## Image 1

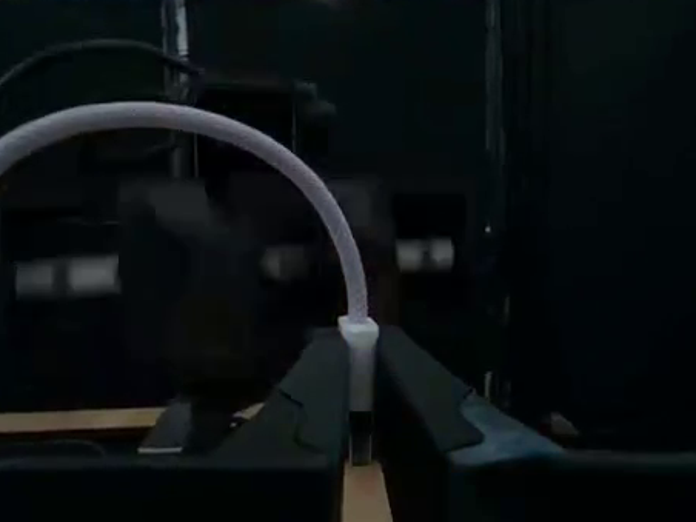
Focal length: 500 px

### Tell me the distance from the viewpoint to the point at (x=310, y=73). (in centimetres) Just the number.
108.9

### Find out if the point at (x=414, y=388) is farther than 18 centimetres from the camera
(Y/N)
N

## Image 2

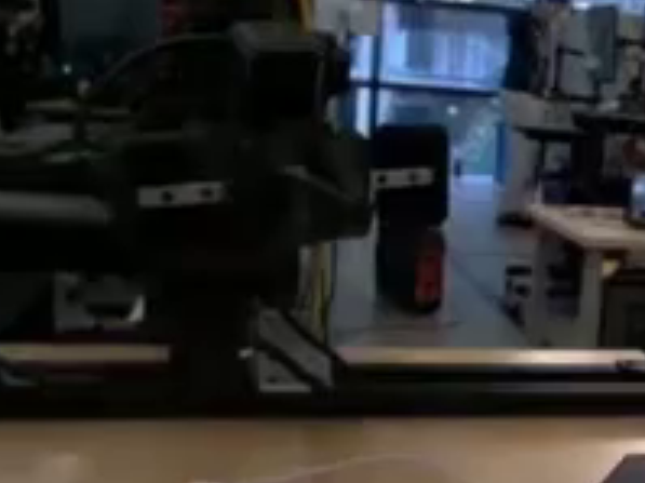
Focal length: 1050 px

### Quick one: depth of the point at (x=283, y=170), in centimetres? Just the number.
56.9

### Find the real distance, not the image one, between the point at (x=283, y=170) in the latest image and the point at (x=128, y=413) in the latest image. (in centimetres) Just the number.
26.1

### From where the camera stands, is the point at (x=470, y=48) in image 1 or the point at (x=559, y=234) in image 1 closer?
point at (x=559, y=234) in image 1

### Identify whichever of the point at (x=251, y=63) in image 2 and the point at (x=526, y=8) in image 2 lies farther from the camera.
point at (x=526, y=8) in image 2

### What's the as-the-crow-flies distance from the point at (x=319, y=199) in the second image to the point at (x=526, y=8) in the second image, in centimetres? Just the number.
515.5

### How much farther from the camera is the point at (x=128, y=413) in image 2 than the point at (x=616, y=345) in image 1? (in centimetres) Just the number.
16.8

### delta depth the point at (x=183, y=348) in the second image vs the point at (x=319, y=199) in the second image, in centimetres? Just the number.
20.0

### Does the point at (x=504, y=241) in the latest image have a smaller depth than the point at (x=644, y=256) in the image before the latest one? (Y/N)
N

